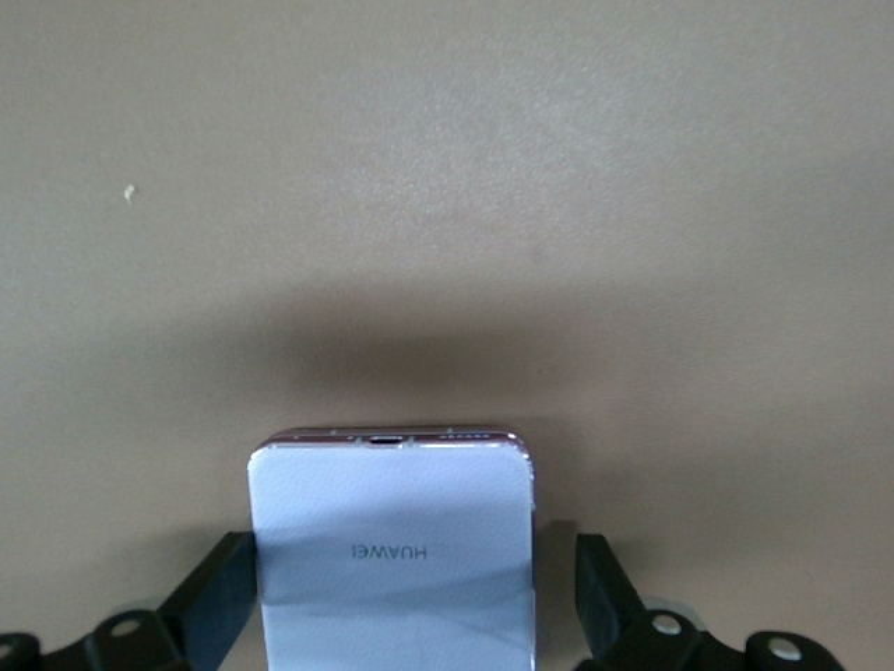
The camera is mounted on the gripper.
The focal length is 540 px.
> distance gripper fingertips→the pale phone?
Approximately 3 centimetres.
